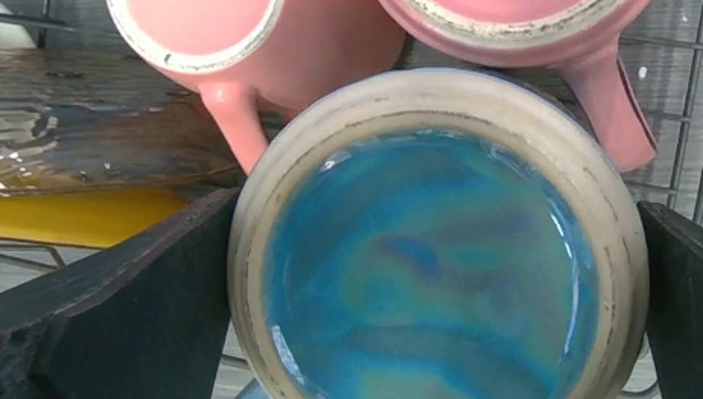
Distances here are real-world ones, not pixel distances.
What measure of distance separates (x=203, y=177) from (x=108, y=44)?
0.148 metres

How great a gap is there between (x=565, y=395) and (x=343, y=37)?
0.140 m

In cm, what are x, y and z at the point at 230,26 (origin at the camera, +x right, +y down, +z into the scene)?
(-3.4, -5.0, 19.3)

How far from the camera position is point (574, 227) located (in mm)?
115

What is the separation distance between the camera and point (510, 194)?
0.119 m

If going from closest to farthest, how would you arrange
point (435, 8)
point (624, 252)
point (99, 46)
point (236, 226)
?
point (624, 252) < point (236, 226) < point (435, 8) < point (99, 46)

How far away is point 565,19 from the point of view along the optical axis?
0.152 meters

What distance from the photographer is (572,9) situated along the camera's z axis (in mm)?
151

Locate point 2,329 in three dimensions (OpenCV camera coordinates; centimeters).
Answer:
(-3.9, 1.4, 8.2)

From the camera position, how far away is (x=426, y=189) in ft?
0.403

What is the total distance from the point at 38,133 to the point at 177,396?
126 mm

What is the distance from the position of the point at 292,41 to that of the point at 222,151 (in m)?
0.058

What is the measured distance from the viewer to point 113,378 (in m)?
0.100

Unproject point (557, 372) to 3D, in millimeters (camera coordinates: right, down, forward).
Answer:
(38, 32, 121)

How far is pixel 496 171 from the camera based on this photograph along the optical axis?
0.118 metres

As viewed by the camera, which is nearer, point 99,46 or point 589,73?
point 589,73

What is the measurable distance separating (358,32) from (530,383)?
0.466 ft

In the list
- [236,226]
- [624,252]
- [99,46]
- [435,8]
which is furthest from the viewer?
[99,46]

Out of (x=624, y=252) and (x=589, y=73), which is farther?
(x=589, y=73)

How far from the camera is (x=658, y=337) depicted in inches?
5.04

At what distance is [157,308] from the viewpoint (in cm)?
11.4

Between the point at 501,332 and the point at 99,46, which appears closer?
the point at 501,332

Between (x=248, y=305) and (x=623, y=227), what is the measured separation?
2.85 inches
